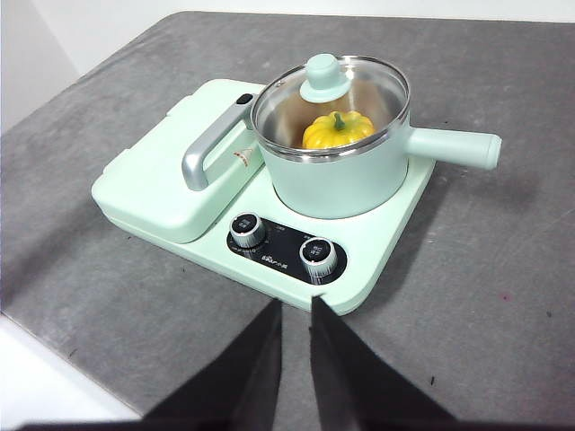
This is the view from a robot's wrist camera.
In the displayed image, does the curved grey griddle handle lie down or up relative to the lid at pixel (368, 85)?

Down

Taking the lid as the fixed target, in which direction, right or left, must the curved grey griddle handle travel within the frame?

Right

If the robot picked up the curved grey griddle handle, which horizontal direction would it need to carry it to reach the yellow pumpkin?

Right

